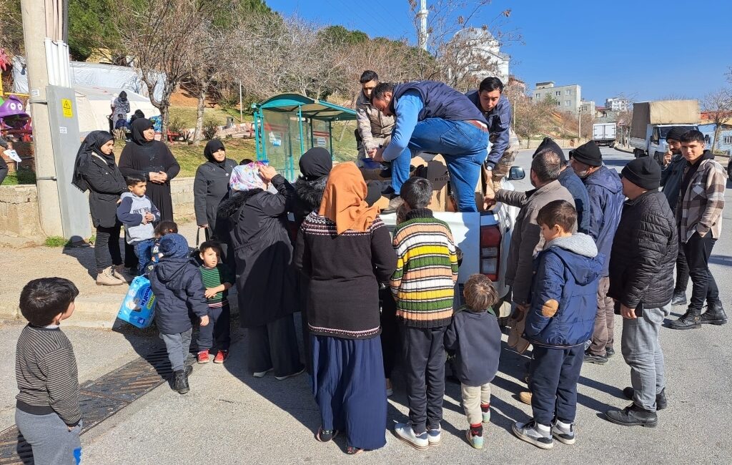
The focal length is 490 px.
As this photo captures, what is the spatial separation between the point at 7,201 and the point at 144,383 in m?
5.82

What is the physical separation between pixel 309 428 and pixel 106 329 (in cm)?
303

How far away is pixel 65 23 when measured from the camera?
781 cm

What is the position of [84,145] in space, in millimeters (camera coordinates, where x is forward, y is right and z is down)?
(5895, -3392, -1047)

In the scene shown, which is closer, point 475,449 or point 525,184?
point 475,449

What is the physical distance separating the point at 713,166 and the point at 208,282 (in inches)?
196

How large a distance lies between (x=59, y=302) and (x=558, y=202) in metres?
2.81

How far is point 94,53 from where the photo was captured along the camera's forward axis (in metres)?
28.6

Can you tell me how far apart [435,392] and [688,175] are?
3884 millimetres

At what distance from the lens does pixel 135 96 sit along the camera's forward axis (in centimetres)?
2066

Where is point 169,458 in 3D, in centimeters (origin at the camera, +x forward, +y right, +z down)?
(300, -121, 139)

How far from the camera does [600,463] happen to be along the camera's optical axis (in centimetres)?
288

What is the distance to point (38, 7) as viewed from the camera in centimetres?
731

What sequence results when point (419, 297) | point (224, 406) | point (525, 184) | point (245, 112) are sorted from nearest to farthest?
point (419, 297)
point (224, 406)
point (525, 184)
point (245, 112)

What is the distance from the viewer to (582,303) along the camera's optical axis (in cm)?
294

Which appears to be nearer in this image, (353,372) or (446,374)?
(353,372)

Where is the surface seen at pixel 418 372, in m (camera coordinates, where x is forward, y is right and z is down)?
(3.04, 0.33, 0.87)

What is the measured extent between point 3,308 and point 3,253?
254 cm

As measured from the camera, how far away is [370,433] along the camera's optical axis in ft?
9.91

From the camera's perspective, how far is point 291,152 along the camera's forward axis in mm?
14680

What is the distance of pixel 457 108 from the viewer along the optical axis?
427 cm

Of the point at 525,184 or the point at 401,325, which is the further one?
the point at 525,184

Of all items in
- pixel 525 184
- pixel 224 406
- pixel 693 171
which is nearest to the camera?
pixel 224 406
